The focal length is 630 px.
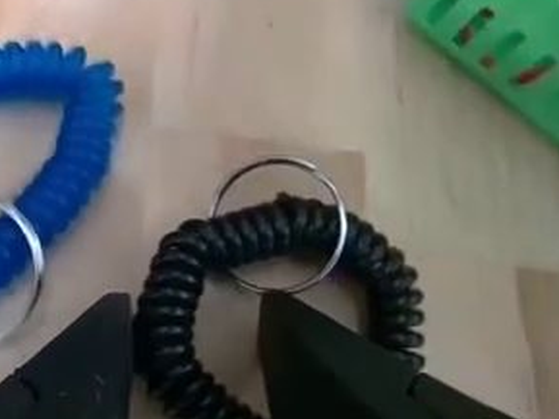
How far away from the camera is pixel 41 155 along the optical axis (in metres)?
0.10

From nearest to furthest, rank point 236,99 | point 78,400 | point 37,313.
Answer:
point 78,400, point 37,313, point 236,99

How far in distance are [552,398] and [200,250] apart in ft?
0.20

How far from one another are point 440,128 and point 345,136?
0.71 inches

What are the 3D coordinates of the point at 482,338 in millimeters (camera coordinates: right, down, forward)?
(32, 21, 109)

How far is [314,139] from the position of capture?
0.371ft

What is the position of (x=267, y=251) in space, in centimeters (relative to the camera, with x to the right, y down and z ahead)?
(-0.2, 0.7, 10.2)

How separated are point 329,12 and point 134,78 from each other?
40 mm

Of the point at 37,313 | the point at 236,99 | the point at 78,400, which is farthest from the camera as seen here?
the point at 236,99

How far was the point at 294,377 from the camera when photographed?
3.49 inches

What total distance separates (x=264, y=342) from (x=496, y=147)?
0.06 metres

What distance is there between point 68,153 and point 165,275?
0.080 feet

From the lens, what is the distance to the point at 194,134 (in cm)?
10.6

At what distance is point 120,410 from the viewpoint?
0.279ft

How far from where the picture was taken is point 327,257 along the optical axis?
0.354 feet

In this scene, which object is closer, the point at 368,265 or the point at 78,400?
the point at 78,400

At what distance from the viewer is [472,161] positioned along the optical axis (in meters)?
0.12

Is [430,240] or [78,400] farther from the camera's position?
[430,240]

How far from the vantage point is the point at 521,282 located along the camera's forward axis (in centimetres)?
11.4

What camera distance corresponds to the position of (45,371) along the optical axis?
0.227ft

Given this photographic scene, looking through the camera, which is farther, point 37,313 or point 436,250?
point 436,250

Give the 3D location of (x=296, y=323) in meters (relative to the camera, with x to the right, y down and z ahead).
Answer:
(0.002, 0.016, 0.092)

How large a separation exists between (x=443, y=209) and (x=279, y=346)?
0.04m
